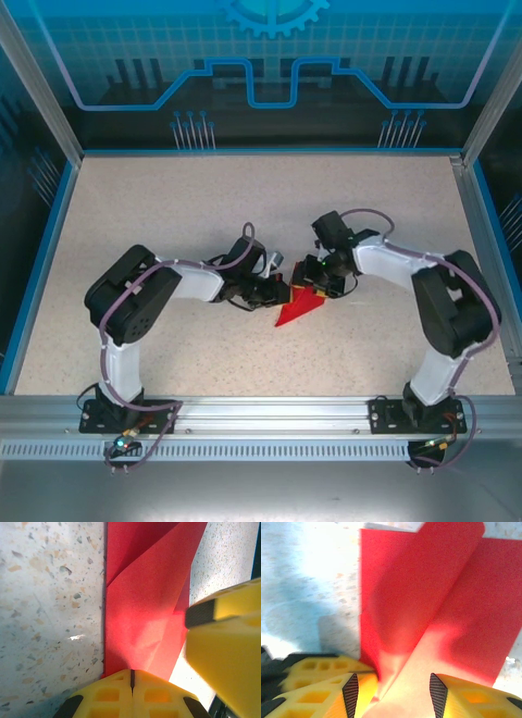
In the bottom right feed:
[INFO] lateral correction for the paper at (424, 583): right
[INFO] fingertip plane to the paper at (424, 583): 0.8 in
